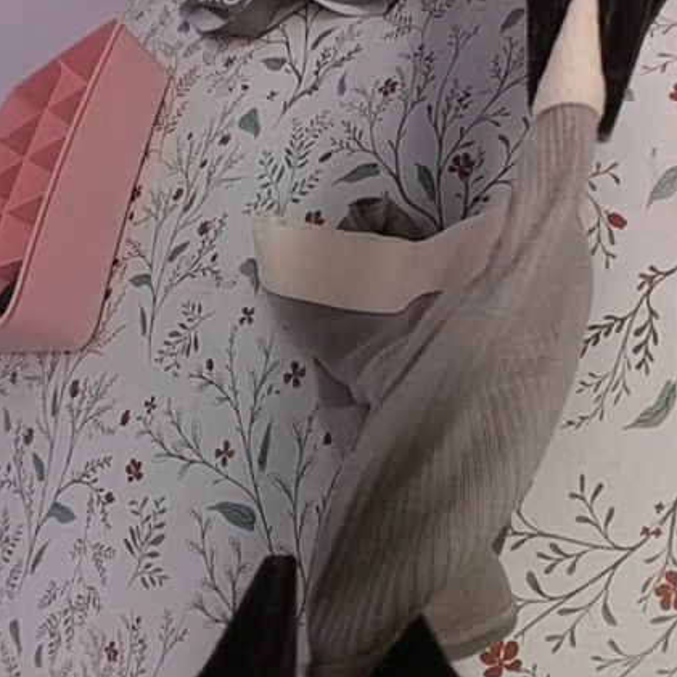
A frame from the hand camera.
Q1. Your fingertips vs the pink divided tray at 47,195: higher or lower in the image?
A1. lower

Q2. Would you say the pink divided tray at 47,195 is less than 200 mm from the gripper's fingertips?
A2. no

